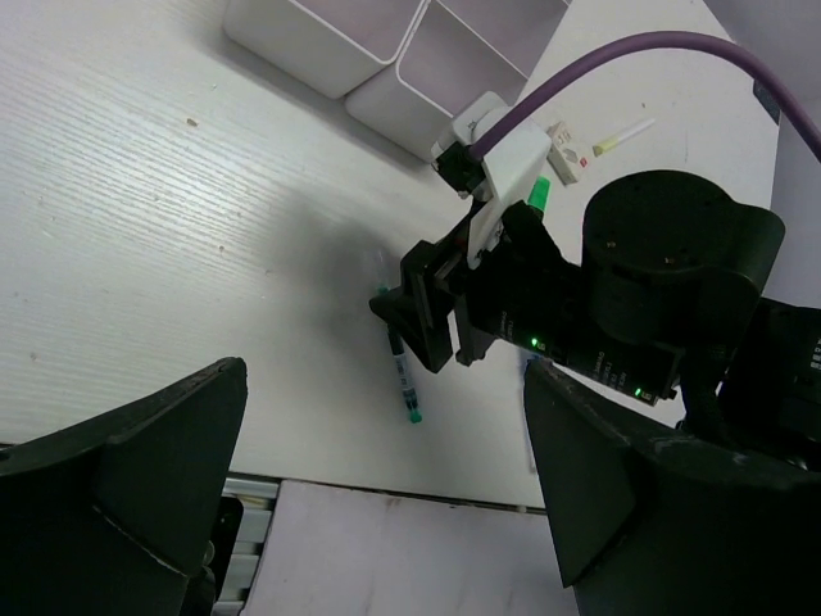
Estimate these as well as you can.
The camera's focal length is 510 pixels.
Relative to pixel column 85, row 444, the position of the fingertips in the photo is higher.
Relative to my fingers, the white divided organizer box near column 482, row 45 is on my right.
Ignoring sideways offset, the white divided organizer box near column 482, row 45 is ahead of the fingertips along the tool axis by 26.8 centimetres.
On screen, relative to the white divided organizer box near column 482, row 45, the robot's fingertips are lower.
